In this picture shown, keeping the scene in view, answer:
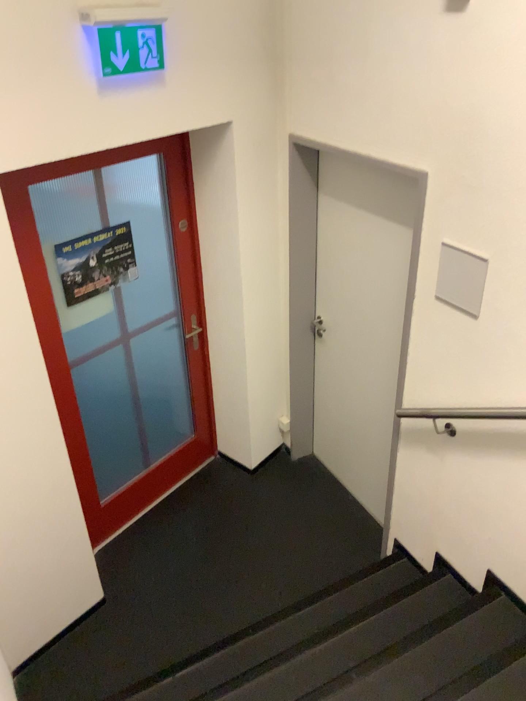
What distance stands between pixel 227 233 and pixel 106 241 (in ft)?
1.95

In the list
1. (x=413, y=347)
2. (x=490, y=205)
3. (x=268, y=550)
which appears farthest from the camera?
(x=268, y=550)

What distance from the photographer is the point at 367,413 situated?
10.3ft

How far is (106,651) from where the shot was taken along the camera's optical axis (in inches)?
105

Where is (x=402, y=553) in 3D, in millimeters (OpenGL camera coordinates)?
(697, -1040, -2879)

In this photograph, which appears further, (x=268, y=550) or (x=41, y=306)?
(x=268, y=550)

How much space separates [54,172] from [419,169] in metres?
1.31

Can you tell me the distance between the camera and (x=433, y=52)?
75.2 inches

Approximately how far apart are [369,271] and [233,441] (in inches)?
57.7

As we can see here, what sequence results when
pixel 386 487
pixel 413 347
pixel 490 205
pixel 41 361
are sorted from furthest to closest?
pixel 386 487 > pixel 413 347 > pixel 41 361 > pixel 490 205

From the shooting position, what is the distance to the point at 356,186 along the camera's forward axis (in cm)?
270

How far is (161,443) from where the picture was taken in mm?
3498

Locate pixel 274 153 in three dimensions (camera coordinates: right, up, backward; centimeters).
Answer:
(6, 94, -290)

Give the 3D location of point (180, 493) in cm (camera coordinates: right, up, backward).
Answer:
(-50, -92, -356)

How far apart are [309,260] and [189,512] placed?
1.62m

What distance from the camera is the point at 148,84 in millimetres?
2211

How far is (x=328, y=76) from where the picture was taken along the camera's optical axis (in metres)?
2.43

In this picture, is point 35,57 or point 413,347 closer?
point 35,57

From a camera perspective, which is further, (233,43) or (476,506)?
(233,43)

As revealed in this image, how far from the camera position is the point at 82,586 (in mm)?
2758

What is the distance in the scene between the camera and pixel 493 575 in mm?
2295

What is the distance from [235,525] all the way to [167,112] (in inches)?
87.2

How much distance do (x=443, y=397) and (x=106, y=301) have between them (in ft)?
5.44
